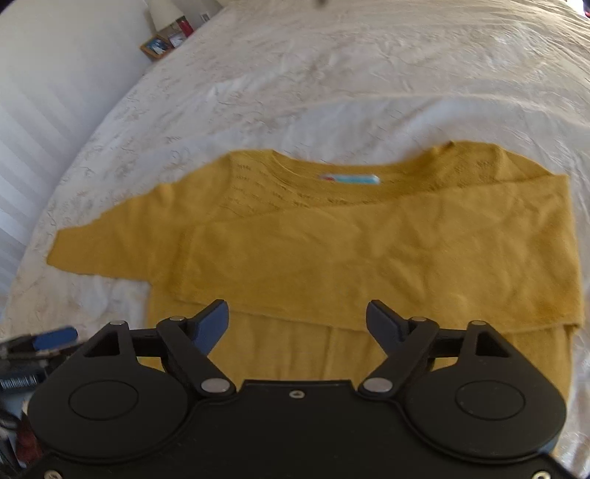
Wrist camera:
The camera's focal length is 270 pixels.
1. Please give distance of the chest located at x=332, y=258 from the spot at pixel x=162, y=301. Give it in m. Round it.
Around 0.18 metres.
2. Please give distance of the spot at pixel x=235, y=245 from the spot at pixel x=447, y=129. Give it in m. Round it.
Around 0.25 metres.
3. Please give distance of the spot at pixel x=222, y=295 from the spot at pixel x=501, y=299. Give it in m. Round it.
Around 0.23 metres.
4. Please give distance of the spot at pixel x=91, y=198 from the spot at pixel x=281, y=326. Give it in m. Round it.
Around 0.51 metres.
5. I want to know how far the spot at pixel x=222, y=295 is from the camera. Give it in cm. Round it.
Around 24 centimetres.
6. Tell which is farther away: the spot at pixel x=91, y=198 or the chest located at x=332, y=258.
The spot at pixel x=91, y=198, it's more distant.
